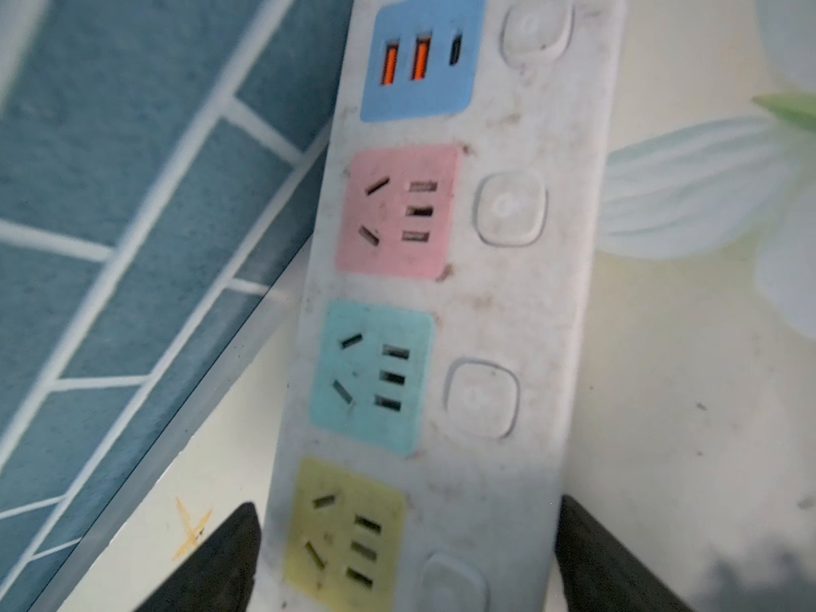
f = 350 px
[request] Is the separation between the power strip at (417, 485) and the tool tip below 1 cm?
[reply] No.
